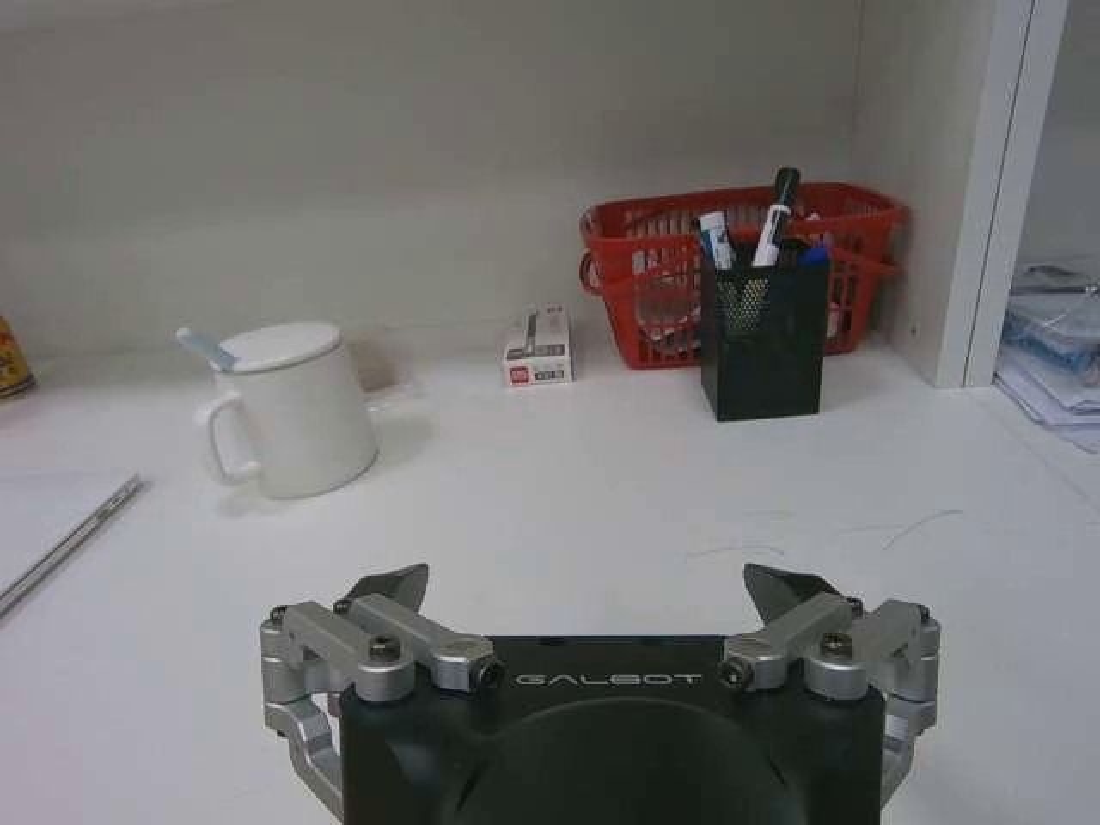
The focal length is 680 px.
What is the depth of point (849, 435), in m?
0.448
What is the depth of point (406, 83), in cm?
64.3
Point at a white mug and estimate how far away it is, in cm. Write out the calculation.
Position in the image: (293, 409)
Endpoints: (263, 327), (303, 498)
Size in the image = √((303 - 263)² + (498 - 327)²) = 176 px
Actual size ≈ 12.0 cm
Distance from the camera = focal length · actual size / size in the image = 680 · 12.0 / 176 = 46.4 cm
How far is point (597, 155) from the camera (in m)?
0.660
